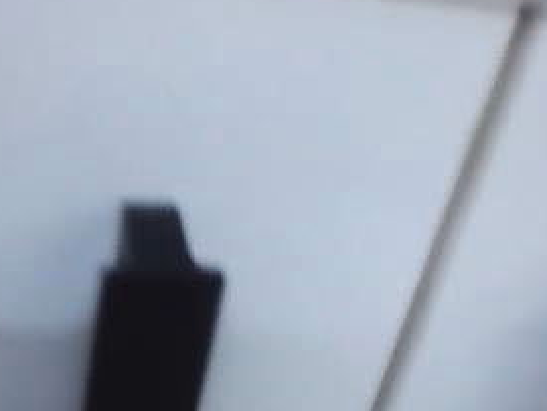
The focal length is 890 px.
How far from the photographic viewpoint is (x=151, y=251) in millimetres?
91

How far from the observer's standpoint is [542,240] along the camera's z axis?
11.8 cm

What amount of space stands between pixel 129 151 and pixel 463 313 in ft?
0.169

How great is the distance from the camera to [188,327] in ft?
0.294

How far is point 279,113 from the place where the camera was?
0.101m

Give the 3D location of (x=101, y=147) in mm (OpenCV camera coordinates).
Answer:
(-19, -6, 98)

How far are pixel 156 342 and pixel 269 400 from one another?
0.116ft

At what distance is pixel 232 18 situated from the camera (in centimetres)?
9.4

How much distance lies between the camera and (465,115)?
107 mm

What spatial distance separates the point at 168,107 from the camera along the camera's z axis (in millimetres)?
97

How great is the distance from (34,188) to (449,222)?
5.1cm

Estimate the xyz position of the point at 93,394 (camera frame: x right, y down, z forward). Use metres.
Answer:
(-0.019, 0.020, 0.095)

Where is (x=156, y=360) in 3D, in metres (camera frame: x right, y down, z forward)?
(-0.012, 0.016, 0.091)

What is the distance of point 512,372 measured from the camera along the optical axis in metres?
0.129

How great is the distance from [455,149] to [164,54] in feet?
0.122

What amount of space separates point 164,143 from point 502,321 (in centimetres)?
5.5

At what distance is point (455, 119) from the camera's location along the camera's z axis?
0.350ft

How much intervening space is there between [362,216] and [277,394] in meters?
0.029
